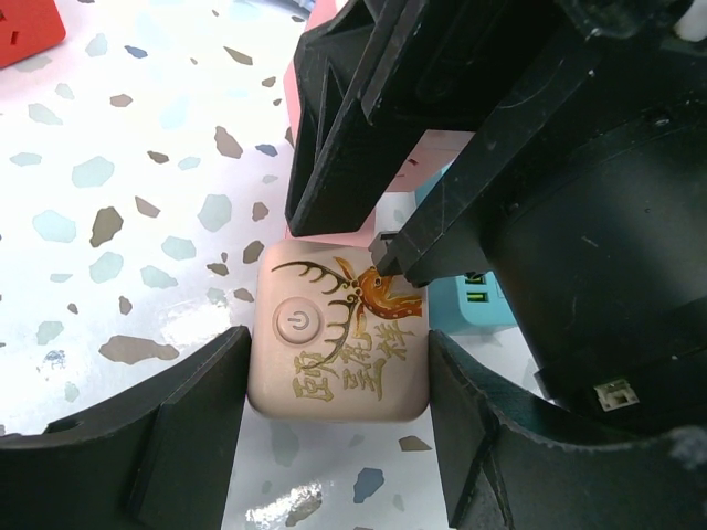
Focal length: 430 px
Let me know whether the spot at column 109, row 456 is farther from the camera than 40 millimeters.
yes

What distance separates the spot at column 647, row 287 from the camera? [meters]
I'd say 0.068 meters.

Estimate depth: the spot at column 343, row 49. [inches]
Depth: 4.6 inches.

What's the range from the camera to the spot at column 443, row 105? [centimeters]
8.1 centimeters, roughly.

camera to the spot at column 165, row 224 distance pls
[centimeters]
Close to 20.8 centimeters.

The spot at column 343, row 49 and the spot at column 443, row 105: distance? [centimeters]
Just about 5.1 centimeters.

